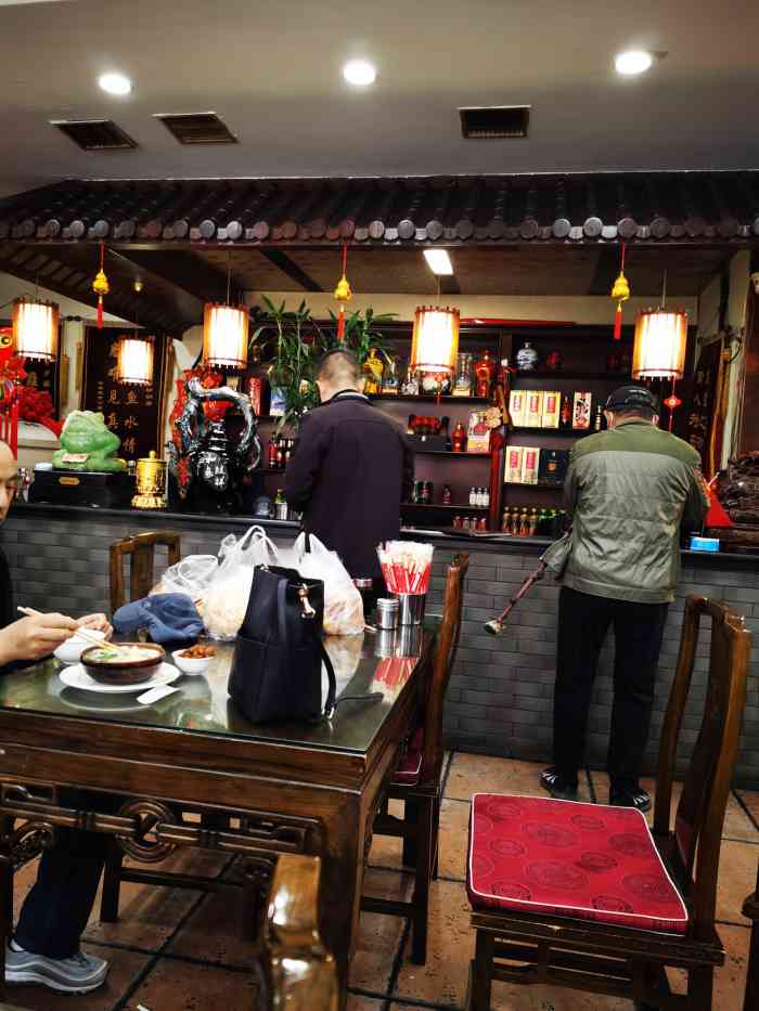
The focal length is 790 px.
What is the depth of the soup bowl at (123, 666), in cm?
175.6
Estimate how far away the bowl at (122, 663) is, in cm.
175.6
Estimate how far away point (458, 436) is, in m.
4.886
